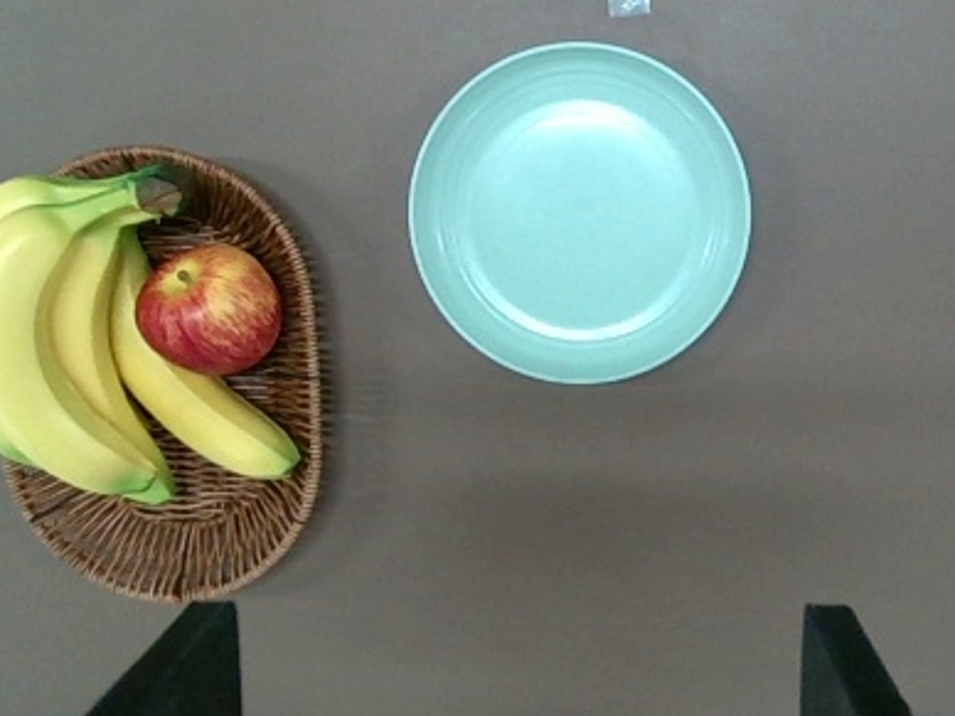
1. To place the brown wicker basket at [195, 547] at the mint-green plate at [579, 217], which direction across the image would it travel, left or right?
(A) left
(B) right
B
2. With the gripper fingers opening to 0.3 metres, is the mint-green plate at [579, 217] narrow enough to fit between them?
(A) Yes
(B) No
A
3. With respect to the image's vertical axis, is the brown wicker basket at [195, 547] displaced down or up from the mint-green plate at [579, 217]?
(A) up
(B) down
B
